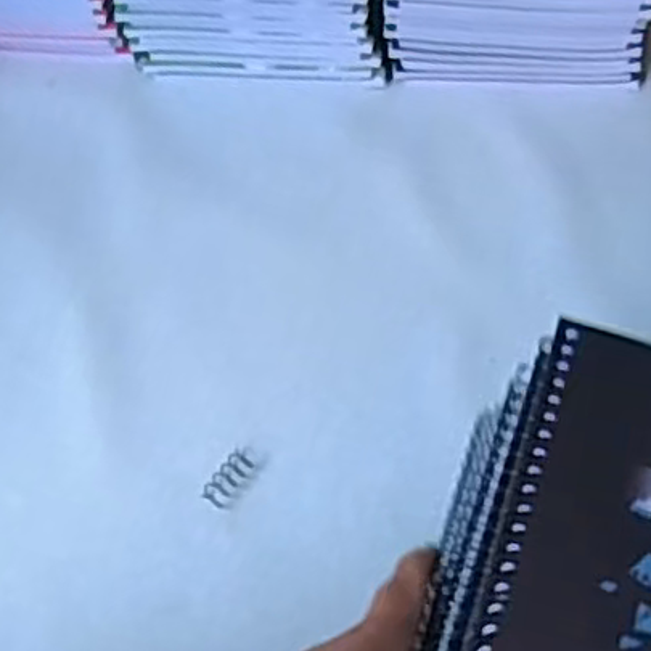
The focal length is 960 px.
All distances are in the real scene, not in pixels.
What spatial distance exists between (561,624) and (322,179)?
33.1 centimetres

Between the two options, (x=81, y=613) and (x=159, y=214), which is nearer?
(x=81, y=613)

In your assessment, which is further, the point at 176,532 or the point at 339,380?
the point at 339,380

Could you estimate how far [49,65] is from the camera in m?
0.607

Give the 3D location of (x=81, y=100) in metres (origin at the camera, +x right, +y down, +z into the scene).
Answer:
(-0.155, -0.143, 0.591)

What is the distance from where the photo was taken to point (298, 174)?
570mm

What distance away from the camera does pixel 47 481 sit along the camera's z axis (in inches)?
17.71

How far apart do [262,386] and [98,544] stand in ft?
0.368

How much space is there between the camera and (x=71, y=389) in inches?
18.82

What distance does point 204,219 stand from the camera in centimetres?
54.4

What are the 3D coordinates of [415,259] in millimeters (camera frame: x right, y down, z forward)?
(49, -37, 540)

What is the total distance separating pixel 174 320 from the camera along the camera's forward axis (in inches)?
19.93

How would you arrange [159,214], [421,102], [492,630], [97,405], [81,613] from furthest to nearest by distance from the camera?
[421,102] → [159,214] → [97,405] → [81,613] → [492,630]

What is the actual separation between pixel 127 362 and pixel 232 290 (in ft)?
0.230

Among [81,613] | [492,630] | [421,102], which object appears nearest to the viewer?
[492,630]

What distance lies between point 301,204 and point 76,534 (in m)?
0.227

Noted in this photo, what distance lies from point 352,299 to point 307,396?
0.065 meters

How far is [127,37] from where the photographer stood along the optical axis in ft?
1.939

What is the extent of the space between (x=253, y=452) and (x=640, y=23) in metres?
0.345

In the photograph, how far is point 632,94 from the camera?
0.622 m

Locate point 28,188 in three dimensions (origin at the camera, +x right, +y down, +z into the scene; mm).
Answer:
(-174, -80, 545)

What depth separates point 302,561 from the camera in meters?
0.438

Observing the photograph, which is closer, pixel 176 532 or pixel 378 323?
pixel 176 532
